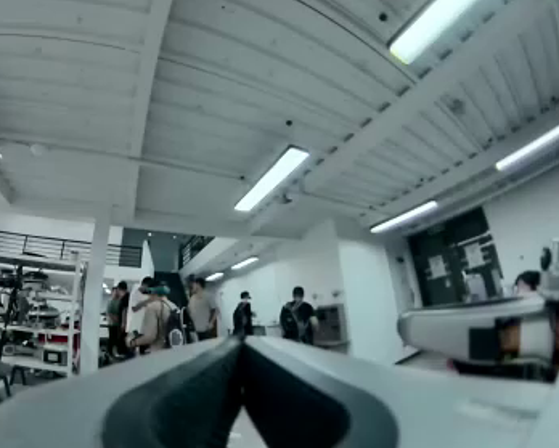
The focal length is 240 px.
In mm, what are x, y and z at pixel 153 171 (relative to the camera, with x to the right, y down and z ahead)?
(-1452, -628, 2528)

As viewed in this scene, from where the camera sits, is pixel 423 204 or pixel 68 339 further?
pixel 423 204

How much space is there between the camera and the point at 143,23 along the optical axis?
1078 millimetres

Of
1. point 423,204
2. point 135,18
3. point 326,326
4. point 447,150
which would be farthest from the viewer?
point 326,326

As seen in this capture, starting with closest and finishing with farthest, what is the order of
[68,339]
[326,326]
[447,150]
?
[68,339]
[447,150]
[326,326]

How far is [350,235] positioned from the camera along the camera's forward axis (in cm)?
443.1

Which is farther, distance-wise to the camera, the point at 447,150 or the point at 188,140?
the point at 447,150

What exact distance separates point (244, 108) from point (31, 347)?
363.1 cm

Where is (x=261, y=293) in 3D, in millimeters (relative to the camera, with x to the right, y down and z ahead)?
(-371, 1499, 5142)

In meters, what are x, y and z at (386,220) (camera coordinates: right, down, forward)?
(1.751, -0.048, 3.937)

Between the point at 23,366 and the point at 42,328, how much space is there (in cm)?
60.1

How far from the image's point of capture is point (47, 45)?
0.929 m

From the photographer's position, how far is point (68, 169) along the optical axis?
2.121 m

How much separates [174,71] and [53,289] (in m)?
2.718

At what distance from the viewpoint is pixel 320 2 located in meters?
1.192

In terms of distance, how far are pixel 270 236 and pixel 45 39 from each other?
13.972ft

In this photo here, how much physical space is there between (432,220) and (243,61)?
4.788 metres

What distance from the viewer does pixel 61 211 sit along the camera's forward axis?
8.519 ft

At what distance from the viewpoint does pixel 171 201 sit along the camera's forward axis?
10.751 feet

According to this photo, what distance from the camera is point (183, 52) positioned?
1.352 meters

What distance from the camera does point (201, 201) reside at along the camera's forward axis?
3413mm

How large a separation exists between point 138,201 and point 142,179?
64.8cm

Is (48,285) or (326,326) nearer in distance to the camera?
(48,285)
